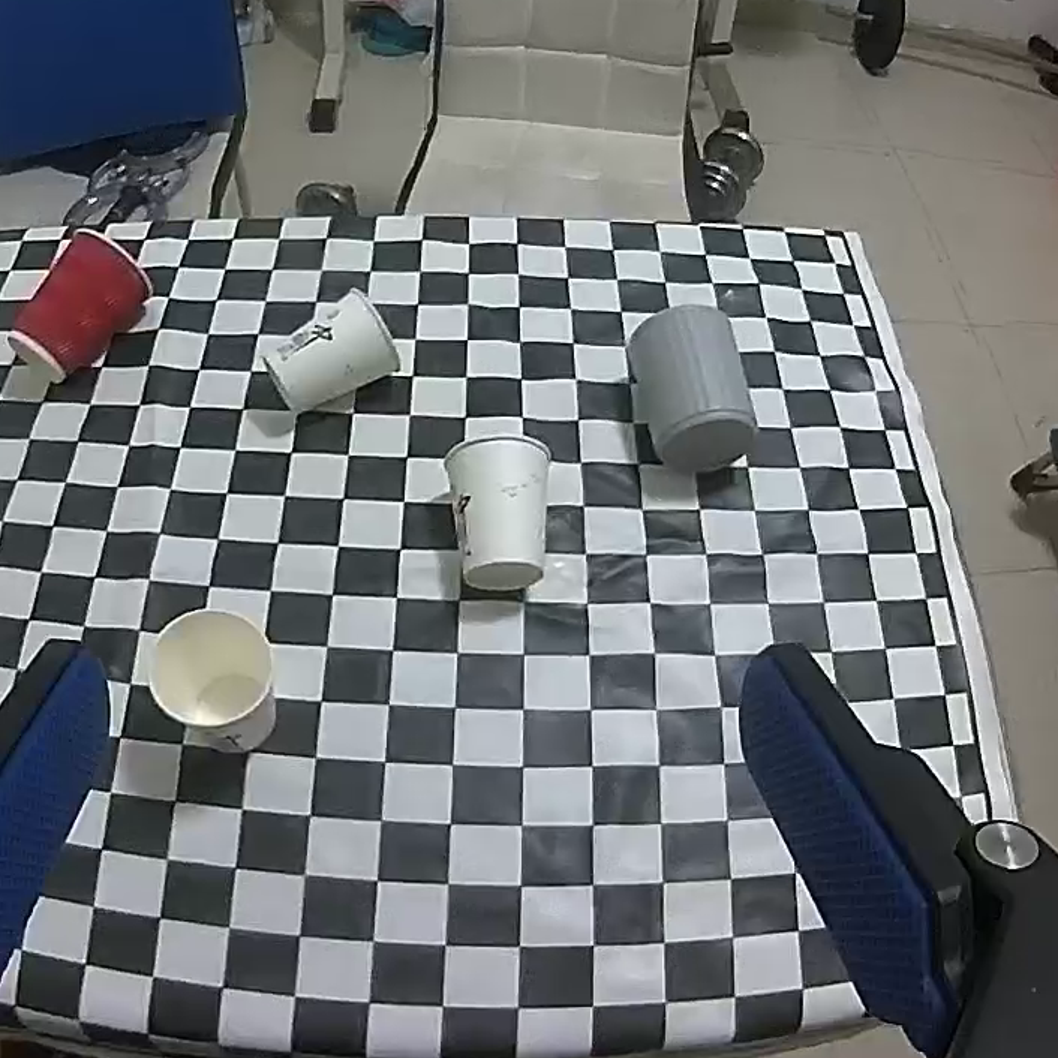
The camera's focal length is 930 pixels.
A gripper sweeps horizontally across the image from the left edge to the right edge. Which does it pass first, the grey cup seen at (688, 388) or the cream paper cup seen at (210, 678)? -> The cream paper cup.
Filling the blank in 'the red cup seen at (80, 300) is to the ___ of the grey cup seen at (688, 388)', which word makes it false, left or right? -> Right.
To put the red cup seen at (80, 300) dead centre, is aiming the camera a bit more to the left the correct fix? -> Yes.
